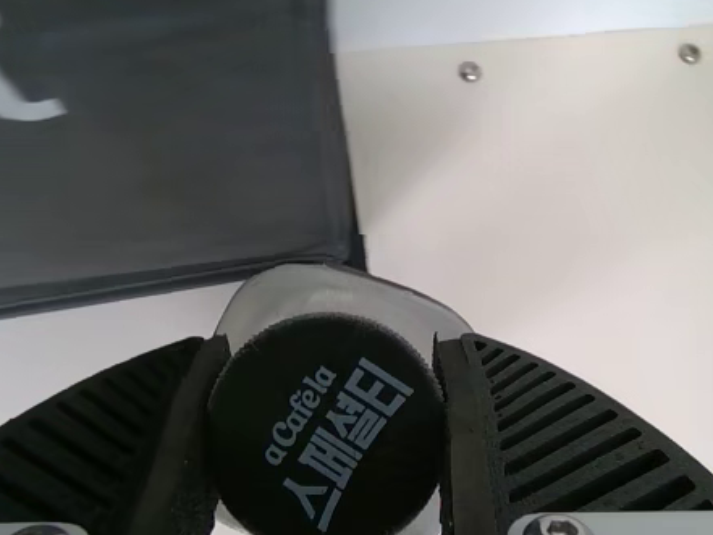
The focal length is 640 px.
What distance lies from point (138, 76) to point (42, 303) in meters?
0.209

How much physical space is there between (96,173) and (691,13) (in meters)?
0.369

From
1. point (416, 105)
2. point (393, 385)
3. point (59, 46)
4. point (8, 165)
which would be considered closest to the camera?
point (393, 385)

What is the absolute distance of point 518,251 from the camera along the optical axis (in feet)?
1.175

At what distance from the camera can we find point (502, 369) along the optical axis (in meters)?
0.106

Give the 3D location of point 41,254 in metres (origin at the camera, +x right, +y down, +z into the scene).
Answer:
(-0.130, -0.005, 0.267)

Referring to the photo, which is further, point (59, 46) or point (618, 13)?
point (618, 13)

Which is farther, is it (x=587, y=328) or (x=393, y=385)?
(x=587, y=328)

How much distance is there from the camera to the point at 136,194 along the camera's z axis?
22.8cm

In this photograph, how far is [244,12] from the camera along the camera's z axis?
0.506ft

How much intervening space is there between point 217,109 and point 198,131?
0.49 inches

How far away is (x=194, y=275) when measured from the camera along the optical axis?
334 mm

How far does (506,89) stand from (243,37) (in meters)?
0.260

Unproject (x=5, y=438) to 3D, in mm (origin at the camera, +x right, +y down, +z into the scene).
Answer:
(-47, 23, 84)

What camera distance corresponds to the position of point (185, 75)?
17.0 cm

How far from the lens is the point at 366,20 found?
14.50 inches

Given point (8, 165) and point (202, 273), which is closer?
point (8, 165)

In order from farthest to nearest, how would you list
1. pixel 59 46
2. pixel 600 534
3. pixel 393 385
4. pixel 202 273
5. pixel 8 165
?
pixel 202 273
pixel 8 165
pixel 59 46
pixel 393 385
pixel 600 534

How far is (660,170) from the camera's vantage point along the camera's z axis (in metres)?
0.375

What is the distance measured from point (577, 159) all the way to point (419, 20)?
12.3 centimetres

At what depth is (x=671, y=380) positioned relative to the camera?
0.338 metres

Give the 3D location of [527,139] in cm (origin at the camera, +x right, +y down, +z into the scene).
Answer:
(10.2, -7.5, 37.9)

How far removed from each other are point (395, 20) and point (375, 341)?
0.316m
